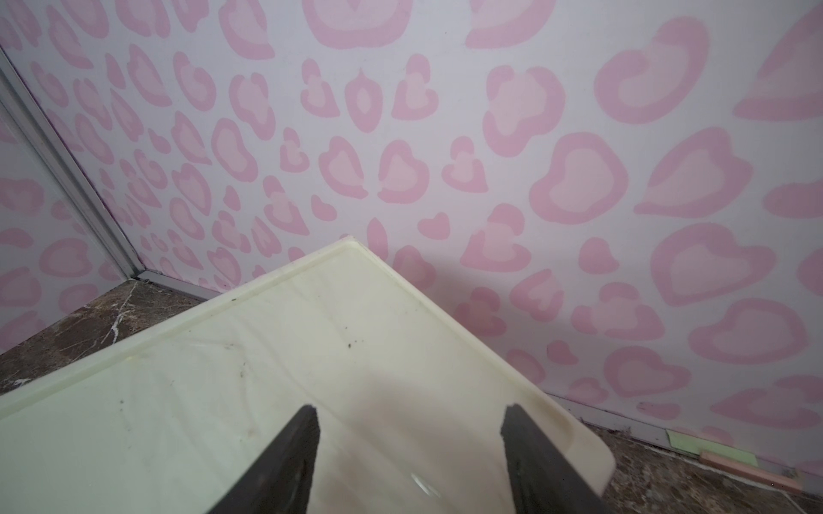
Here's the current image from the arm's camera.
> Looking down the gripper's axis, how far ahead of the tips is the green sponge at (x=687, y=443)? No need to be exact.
approx. 14 cm
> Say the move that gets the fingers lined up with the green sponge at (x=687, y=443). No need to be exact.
right by 30 cm; down by 22 cm
